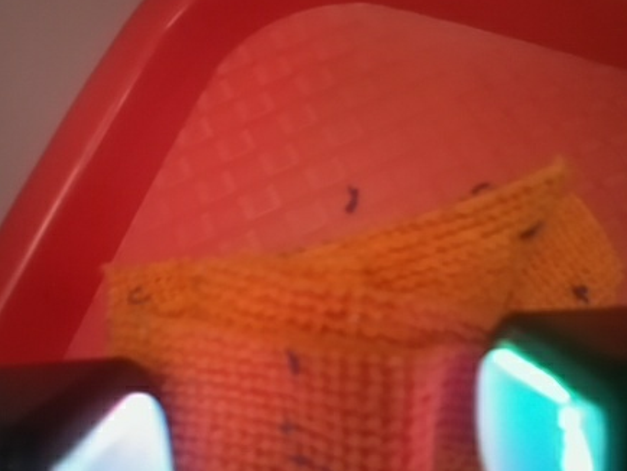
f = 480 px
point (541, 166) depth estimate:
105 millimeters
point (136, 257) depth estimate:
103 millimeters
point (431, 42) depth estimate:
115 millimeters
